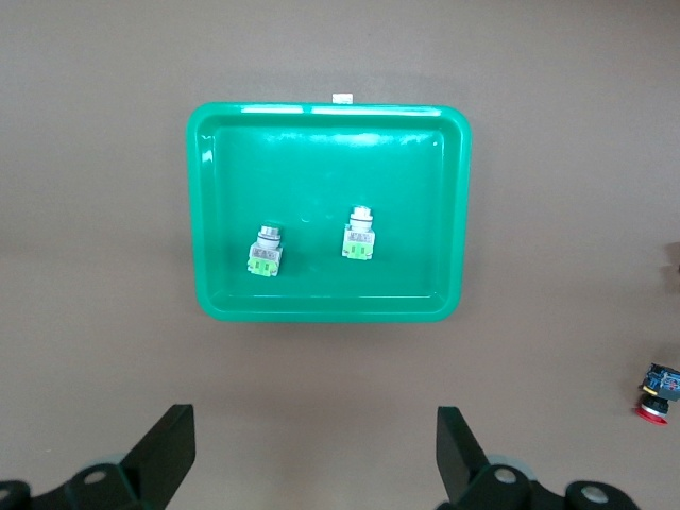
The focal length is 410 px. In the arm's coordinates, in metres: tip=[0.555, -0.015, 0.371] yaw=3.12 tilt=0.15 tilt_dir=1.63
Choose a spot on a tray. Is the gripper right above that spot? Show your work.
Tray: at (291, 167)
Going straight down, the gripper lands at: (331, 238)
Error right in the image ≈ -0.047 m
Error up in the image ≈ 0.091 m
Image right, in the arm's axes = (cos(yaw), sin(yaw)) = (cos(3.12), sin(3.12)) = (-1.000, 0.022)
Image up, in the arm's axes = (-sin(yaw), cos(yaw)) = (-0.022, -1.000)
Move = error right × image right + error up × image up = -0.047 × (-1.000, 0.022) + 0.091 × (-0.022, -1.000) = (0.045, -0.092) m
New position = tip + move = (0.555, -0.015) + (0.045, -0.092) = (0.600, -0.107) m
Length of the move = √(0.045² + (-0.092)²) = 0.102 m
Lined up (within 0.02 m)? 0.102 ≥ 0.02, so no
